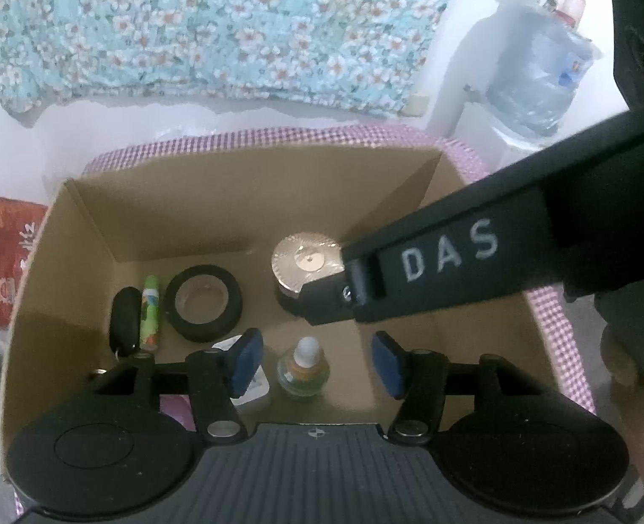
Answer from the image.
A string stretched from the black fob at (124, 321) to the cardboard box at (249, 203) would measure fifteen centimetres.
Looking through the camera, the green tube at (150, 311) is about twenty-four centimetres away.
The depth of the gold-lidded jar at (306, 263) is twenty-five centimetres.
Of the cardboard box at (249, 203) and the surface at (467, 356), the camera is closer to the surface at (467, 356).
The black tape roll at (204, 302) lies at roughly twenty-seven centimetres from the camera.
